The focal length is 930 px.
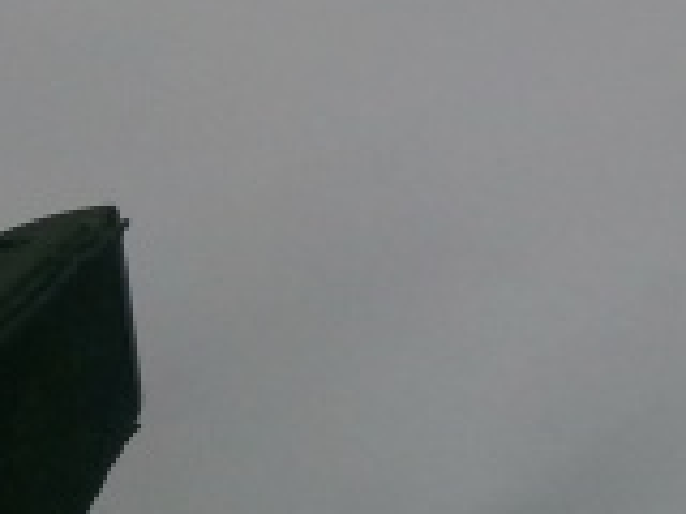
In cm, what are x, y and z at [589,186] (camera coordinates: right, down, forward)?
(5.8, -1.6, 21.2)

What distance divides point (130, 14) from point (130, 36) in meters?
0.011

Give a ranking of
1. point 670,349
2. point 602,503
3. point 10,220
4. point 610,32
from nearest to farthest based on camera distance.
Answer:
point 602,503, point 670,349, point 10,220, point 610,32

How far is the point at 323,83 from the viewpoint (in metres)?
0.240

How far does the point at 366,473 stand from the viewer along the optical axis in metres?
0.162

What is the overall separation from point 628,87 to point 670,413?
0.104 metres

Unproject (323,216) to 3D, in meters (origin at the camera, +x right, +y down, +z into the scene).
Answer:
(-0.004, -0.009, 0.206)

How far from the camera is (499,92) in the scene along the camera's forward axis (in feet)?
0.780

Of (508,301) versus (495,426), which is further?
(508,301)

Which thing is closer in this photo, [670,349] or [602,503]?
[602,503]

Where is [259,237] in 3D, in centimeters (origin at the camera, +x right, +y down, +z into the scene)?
(-1.7, -0.4, 20.2)

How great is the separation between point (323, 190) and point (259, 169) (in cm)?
1.6

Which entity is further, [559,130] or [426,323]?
[559,130]

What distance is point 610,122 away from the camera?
0.751 feet

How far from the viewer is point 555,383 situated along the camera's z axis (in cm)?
17.3

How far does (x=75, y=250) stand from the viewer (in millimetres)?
85

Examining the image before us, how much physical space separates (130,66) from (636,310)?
0.143 metres

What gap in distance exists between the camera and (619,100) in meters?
0.235

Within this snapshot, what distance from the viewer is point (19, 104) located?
0.235 meters

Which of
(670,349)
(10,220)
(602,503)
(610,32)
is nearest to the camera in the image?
(602,503)

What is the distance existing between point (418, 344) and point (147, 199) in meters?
0.071

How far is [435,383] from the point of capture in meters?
0.175
